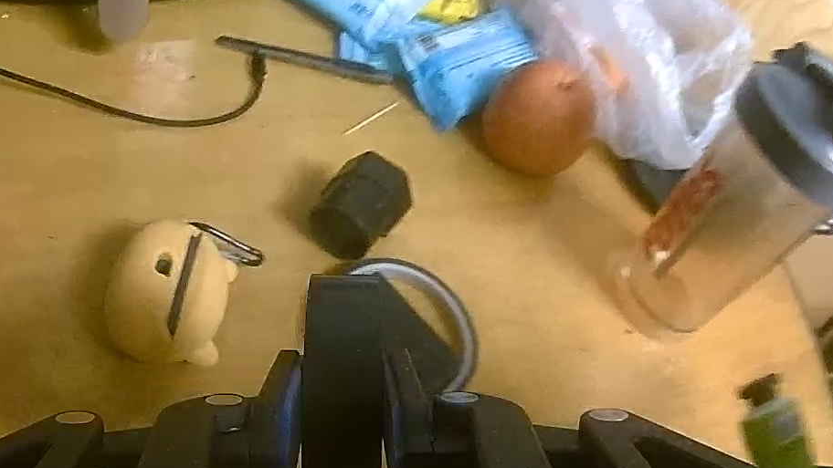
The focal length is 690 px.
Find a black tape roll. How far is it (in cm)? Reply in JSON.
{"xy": [340, 408], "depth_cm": 12.1}
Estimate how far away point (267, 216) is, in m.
0.298
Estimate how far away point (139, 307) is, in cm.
23.0
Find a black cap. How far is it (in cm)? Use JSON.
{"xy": [360, 202], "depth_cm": 27.8}
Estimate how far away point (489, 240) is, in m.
0.324
